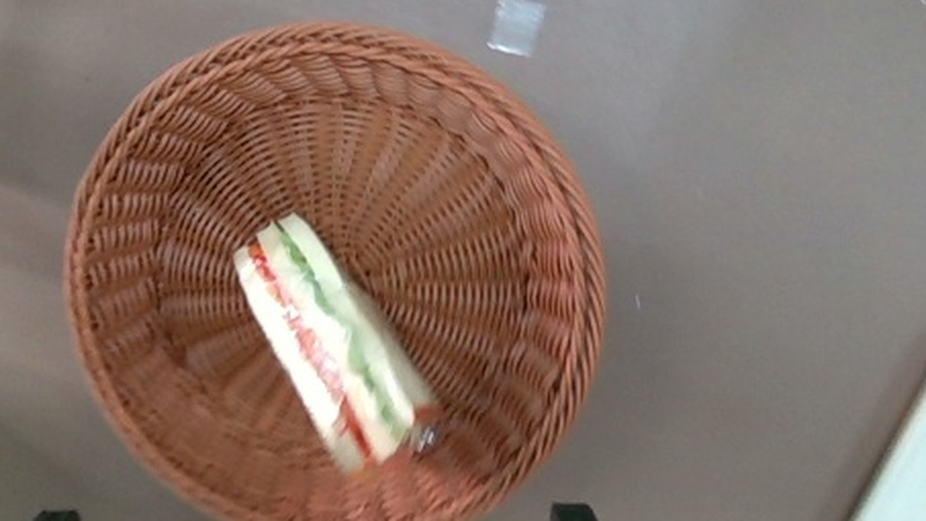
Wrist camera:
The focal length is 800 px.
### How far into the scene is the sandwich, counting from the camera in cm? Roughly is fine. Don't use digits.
Forty centimetres

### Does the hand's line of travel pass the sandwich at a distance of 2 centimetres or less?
No

